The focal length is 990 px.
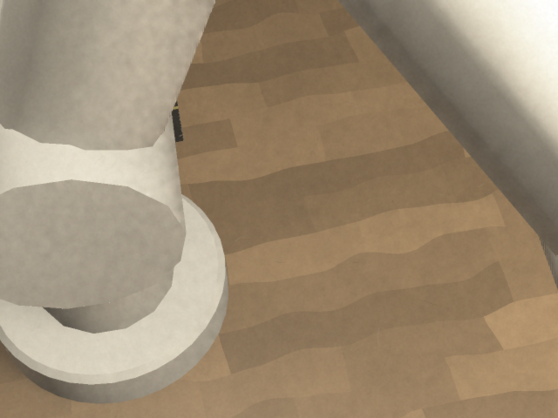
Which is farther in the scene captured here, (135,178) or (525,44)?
(135,178)

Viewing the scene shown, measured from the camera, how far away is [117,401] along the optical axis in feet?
1.871

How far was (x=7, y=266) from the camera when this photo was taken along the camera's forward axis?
460 mm

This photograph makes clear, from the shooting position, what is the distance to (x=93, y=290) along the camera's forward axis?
48.9 cm

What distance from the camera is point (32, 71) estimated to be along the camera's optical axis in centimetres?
39.9

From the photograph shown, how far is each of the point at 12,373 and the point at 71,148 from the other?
0.217 meters

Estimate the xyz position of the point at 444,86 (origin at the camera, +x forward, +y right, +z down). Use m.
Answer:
(0.277, 0.046, -0.034)

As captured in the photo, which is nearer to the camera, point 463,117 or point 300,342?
point 463,117

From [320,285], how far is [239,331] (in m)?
0.059

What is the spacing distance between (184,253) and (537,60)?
36.1 cm

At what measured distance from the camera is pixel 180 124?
0.667 m

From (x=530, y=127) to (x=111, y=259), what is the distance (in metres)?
0.256

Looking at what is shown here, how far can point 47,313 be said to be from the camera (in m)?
0.570

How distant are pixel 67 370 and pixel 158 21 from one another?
24.9 centimetres

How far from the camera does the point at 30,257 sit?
456 millimetres

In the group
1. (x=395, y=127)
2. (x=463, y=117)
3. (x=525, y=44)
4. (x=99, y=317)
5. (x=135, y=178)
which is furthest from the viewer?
(x=395, y=127)

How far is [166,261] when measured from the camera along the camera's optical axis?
0.478 metres

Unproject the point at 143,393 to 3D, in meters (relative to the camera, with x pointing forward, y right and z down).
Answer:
(0.569, -0.078, 0.106)

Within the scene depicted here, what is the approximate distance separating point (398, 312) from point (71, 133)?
0.864ft

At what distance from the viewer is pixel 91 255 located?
0.463m

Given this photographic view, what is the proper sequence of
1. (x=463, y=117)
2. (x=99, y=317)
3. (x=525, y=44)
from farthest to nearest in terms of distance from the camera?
1. (x=99, y=317)
2. (x=463, y=117)
3. (x=525, y=44)

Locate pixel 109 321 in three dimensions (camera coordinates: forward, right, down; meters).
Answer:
(0.553, -0.095, 0.063)

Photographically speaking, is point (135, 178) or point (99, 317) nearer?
point (135, 178)
